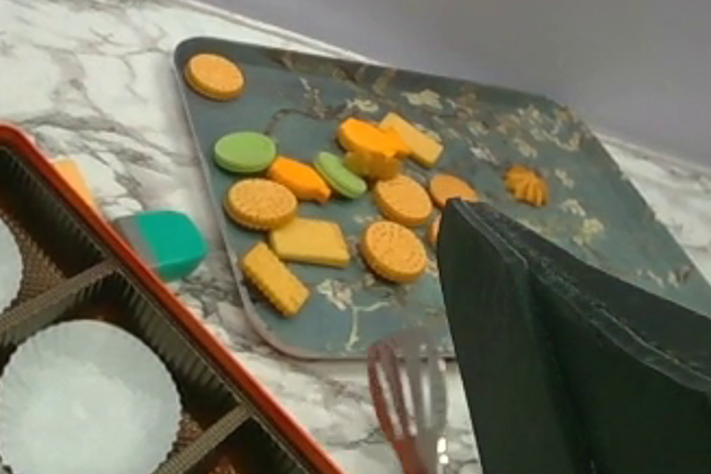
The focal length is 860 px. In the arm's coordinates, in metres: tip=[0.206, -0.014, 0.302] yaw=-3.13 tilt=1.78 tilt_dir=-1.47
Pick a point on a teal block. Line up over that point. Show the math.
Teal block: at (168, 240)
Where the gripper would land: below the picture
Error right in the picture ≈ 0.067 m
Error up in the picture ≈ 0.264 m
Picture right, in the arm's axes = (cos(yaw), sin(yaw)) = (cos(-3.13), sin(-3.13)) = (-1.000, -0.012)
Picture up, in the arm's axes = (-sin(yaw), cos(yaw)) = (0.012, -1.000)
Move = error right × picture right + error up × picture up = 0.067 × (-1.000, -0.012) + 0.264 × (0.012, -1.000) = (-0.064, -0.265) m
Goal = tip + move = (0.206, -0.014) + (-0.064, -0.265) = (0.142, -0.279) m
Distance to move = √((-0.064)² + (-0.265)²) = 0.273 m
Lined up before moving (within 0.02 m)? 0.273 ≥ 0.02, so no
